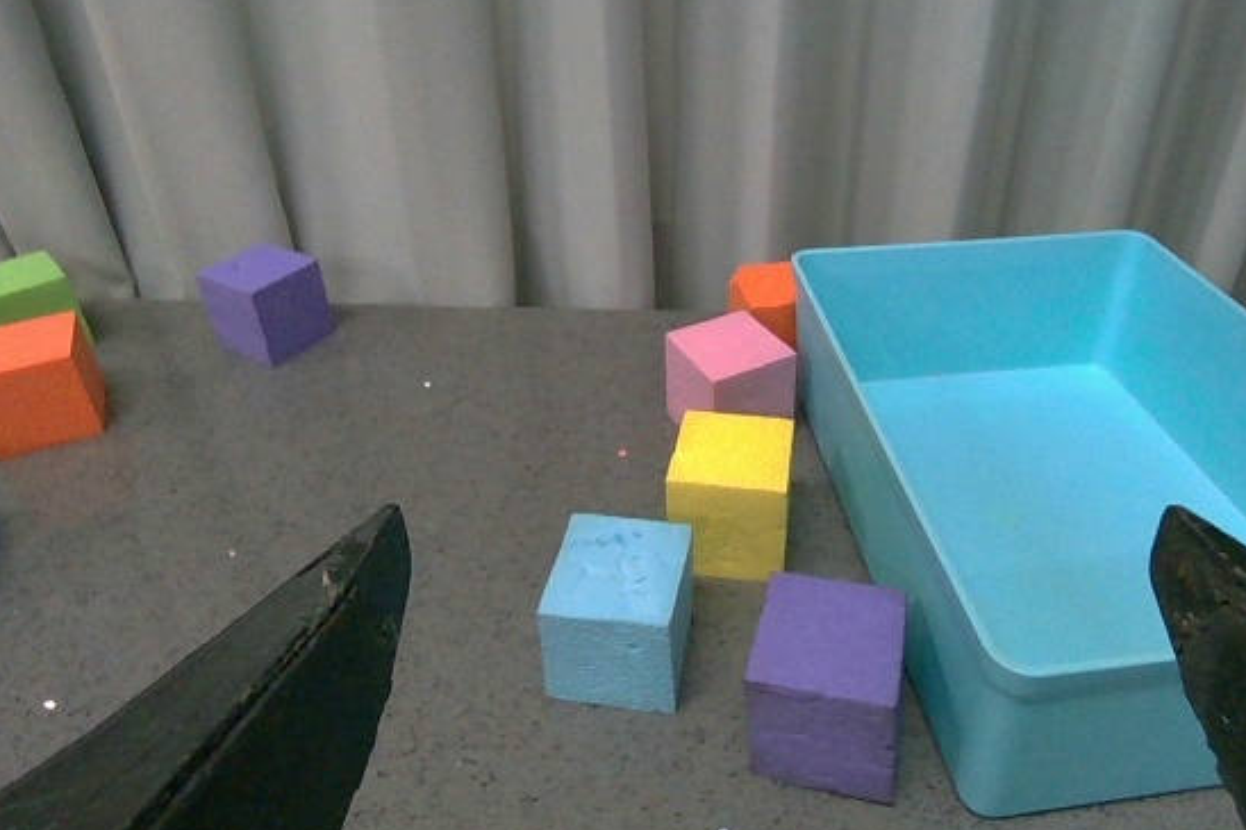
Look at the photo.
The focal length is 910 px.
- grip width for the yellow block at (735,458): 2 inches
